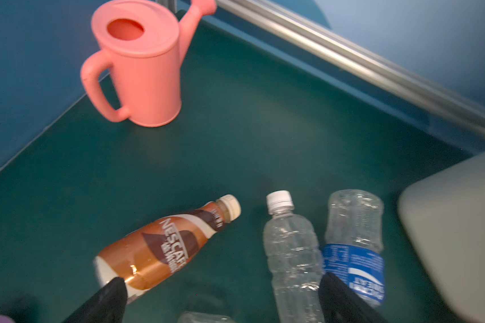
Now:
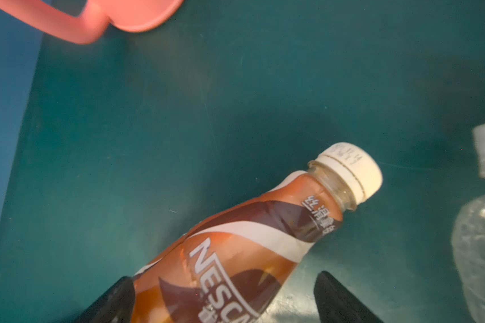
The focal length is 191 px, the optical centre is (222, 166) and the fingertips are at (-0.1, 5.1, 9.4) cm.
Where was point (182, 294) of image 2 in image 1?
[155, 236]
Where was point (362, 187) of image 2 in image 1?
[233, 212]
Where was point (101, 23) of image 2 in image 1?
[125, 116]
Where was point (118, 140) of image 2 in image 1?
[108, 173]
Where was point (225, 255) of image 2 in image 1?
[178, 223]
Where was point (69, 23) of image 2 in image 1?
[111, 111]
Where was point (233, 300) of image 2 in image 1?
[178, 241]
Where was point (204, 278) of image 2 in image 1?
[166, 231]
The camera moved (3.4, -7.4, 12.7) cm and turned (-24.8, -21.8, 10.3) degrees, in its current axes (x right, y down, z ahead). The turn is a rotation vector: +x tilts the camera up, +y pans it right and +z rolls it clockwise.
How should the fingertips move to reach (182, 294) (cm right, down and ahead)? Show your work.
Same point in image 1: (155, 236)
Lens distortion: small
Corrected for the turn = (155, 236) rotated by (24.8, 21.8, -10.3) degrees = (238, 152)
Parallax in y = 152 - 294 = -142 px
Pixels from centre = 152 - 166 = -14 px
Depth = (focal length * move down - pixels from centre * move ahead) / parallax = (191 * (-7.4) - (-14) * 12.7) / (-142) = (-1413.4 - (-177.8)) / (-142) = -1235.6 / (-142) = 8.7 cm
Right of the camera ~ -1.8 cm
Down from the camera ~ 5.4 cm
From the fingertips = (right, down, depth) - fingertips = (-1.8, 5.4, 8.7) - (-0.1, 5.1, 9.4) = (-1.7, 0.3, -0.7) cm
Between the fingers? yes
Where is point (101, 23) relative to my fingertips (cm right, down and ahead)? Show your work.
Same point in image 1: (125, 116)
Lens distortion: small
Corrected for the turn = (125, 116) rotated by (24.8, 21.8, -10.3) degrees = (180, 38)
Parallax in x = 180 - 101 = 79 px
Pixels from centre = 180 - 222 = -42 px
Depth = (focal length * move right - pixels from centre * move ahead) / parallax = (191 * 3.4 - (-42) * 12.7) / 79 = (649.4 - (-533.4)) / 79 = 1182.8 / 79 = 15.0 cm
Right of the camera ~ -9.5 cm
Down from the camera ~ -10.6 cm
From the fingertips = (right, down, depth) - fingertips = (-9.5, -10.6, 15.0) - (-0.1, 5.1, 9.4) = (-9.4, -15.7, 5.6) cm
Between the fingers? no
